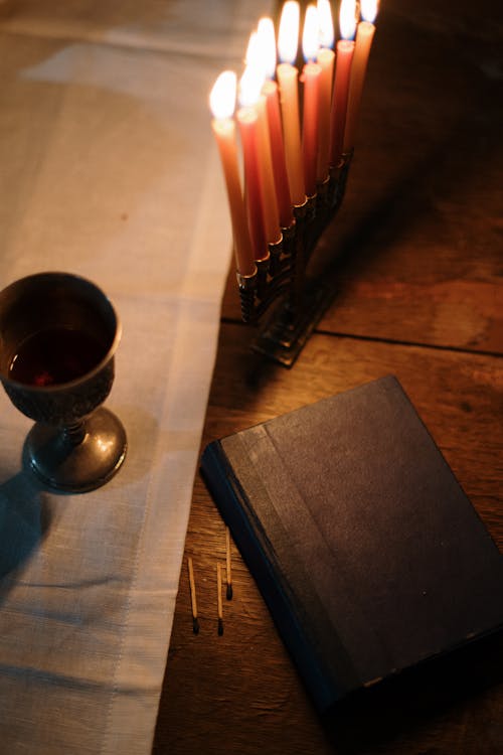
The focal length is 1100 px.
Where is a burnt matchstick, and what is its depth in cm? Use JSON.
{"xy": [193, 598], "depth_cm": 65.0}
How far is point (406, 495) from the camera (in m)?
0.658
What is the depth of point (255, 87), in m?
0.576
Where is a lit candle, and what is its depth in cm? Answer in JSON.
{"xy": [265, 143], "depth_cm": 60.3}
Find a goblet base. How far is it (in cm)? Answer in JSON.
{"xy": [76, 455], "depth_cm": 68.6}
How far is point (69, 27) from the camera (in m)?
0.900
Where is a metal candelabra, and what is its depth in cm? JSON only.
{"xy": [292, 276], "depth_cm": 70.7}
